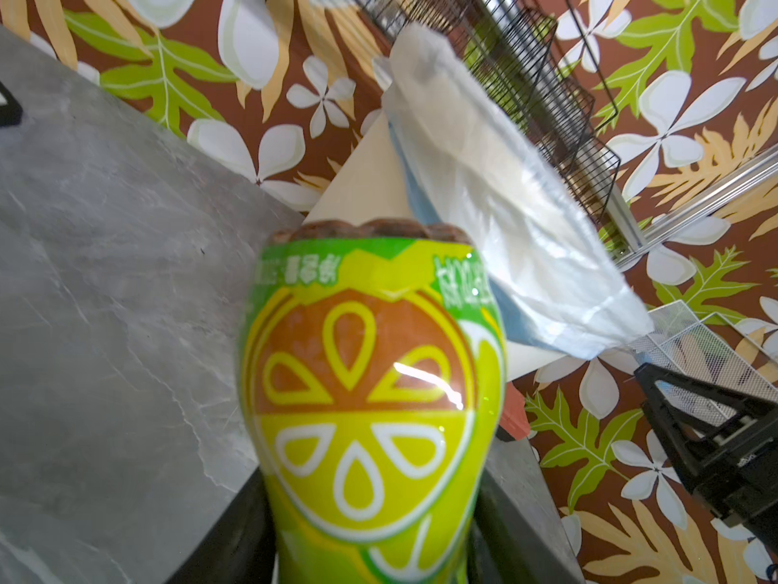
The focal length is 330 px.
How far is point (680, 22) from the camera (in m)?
0.454
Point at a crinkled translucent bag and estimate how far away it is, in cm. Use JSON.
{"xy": [483, 183], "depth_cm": 15.1}
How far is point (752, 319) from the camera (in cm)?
57.6
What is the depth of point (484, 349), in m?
0.064
